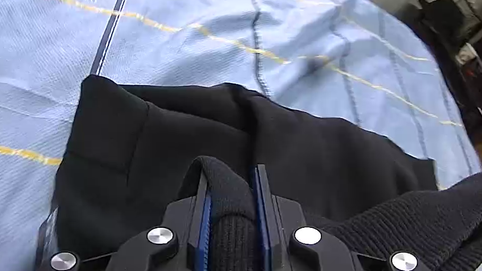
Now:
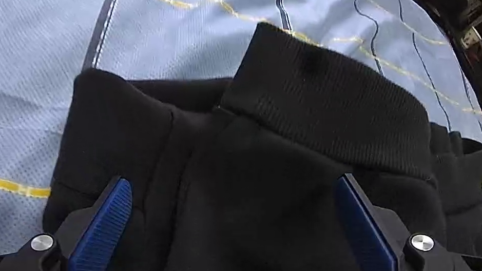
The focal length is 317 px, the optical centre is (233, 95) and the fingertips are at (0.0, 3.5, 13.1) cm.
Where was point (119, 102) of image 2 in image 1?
[111, 98]
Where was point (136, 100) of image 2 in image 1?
[124, 97]
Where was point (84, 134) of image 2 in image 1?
[86, 119]
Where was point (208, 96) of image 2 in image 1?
[178, 98]
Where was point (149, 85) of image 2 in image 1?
[135, 88]
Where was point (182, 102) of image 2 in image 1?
[158, 101]
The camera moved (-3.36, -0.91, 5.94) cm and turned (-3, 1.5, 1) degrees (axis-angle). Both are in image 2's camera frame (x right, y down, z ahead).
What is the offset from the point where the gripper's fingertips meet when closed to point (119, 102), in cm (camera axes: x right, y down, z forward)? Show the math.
Match in image 1: (111, 98)
Lens distortion: too large to triangulate
Depth ≈ 12.0 cm
Right of the camera ≈ -4.5 cm
Down from the camera ≈ 0.3 cm
From the fingertips = (right, down, depth) - fingertips = (-4.5, 0.3, 12.0) - (0.0, 3.5, 13.1) = (-4.5, -3.2, -1.1) cm
Between the fingers? no
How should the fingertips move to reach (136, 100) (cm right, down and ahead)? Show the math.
Match in image 1: (124, 97)
Lens distortion: too large to triangulate
Depth ≈ 12.3 cm
Right of the camera = (x - centre x) · depth / focal length = (136 - 233) · 12.3 / 317 = -3.8 cm
Down from the camera = (y - centre y) · depth / focal length = (100 - 95) · 12.3 / 317 = 0.2 cm
From the fingertips = (right, down, depth) - fingertips = (-3.8, 0.2, 12.3) - (0.0, 3.5, 13.1) = (-3.8, -3.3, -0.8) cm
Between the fingers? no
